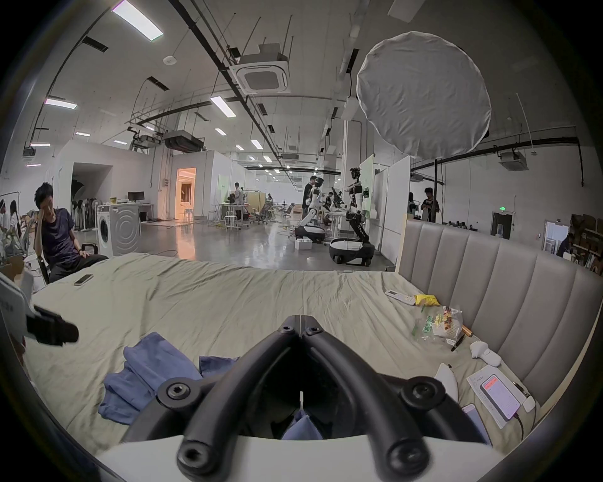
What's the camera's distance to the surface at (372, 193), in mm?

3900 millimetres

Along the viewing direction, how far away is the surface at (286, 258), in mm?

3005 millimetres

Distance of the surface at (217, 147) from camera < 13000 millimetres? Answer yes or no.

yes

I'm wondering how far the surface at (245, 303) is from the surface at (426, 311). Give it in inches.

28.4 inches

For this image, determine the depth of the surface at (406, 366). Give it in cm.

33.6 centimetres

